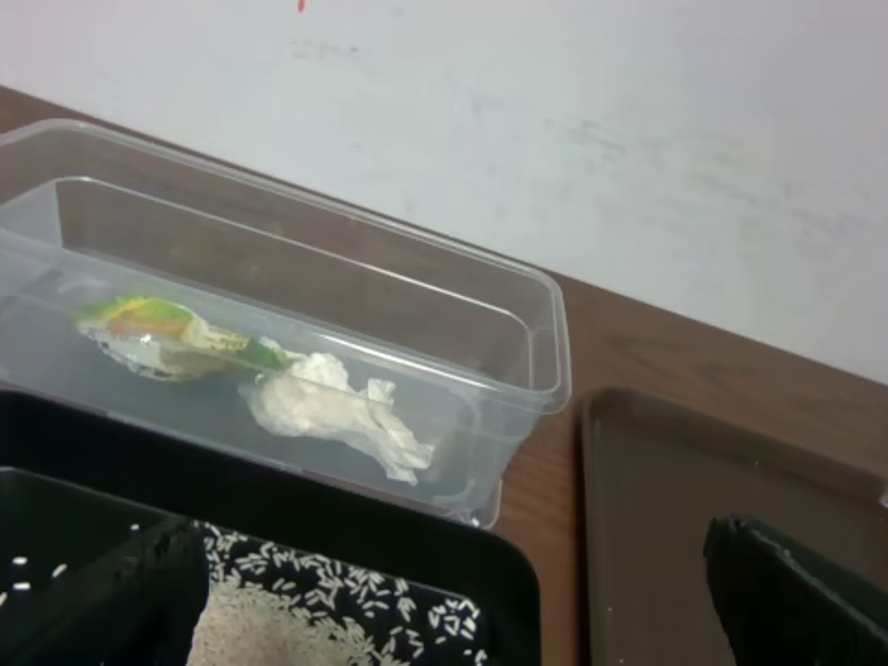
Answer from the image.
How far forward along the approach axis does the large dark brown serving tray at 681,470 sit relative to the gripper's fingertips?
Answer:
0.267 m
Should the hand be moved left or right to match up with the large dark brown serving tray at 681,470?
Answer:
Right
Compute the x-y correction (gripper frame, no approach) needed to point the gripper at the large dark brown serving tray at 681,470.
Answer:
Right: 0.160 m, down: 0.201 m
